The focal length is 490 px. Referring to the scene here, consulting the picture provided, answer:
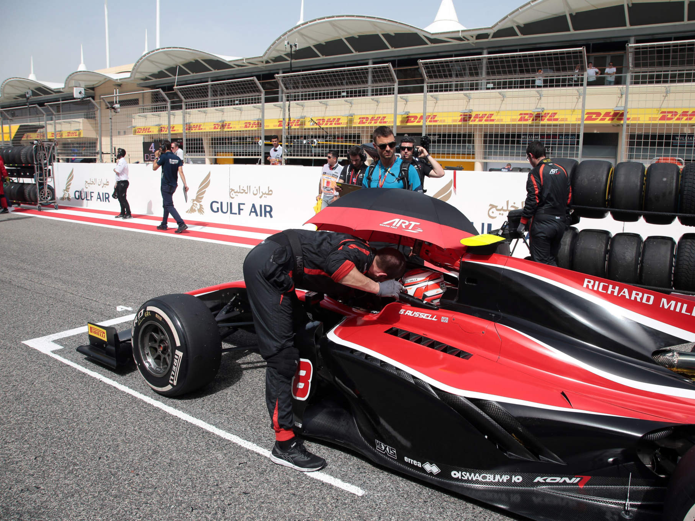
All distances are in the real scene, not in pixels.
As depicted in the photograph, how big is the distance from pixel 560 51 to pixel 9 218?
13.0 metres

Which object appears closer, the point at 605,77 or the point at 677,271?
the point at 677,271

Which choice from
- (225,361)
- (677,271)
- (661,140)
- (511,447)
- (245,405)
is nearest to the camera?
(511,447)

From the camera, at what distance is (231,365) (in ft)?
12.6

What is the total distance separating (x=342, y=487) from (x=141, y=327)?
1.78 m

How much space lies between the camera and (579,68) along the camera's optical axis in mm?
8041

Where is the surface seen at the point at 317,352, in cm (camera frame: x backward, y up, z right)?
(-277, -52, -17)

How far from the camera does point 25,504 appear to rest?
89.6 inches

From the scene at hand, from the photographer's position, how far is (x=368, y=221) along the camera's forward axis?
9.65 ft

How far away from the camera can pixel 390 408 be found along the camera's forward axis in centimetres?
235

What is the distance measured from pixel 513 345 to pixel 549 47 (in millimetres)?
20822

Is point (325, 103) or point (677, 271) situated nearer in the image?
point (677, 271)

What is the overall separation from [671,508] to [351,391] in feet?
4.60

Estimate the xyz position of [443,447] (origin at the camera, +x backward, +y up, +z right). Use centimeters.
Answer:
(-220, -85, 44)

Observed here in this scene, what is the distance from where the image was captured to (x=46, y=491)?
237 cm

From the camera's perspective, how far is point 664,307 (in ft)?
8.73

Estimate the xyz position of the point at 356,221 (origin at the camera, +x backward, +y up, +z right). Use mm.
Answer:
(-2978, 237, 56)

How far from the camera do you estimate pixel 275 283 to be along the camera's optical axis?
2.58 m

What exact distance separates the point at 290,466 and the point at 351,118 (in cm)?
967

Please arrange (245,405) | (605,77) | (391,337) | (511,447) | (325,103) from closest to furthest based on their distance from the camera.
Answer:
(511,447)
(391,337)
(245,405)
(325,103)
(605,77)

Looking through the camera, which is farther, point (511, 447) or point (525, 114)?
point (525, 114)

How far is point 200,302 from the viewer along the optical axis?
328cm

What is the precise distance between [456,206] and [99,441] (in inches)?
263
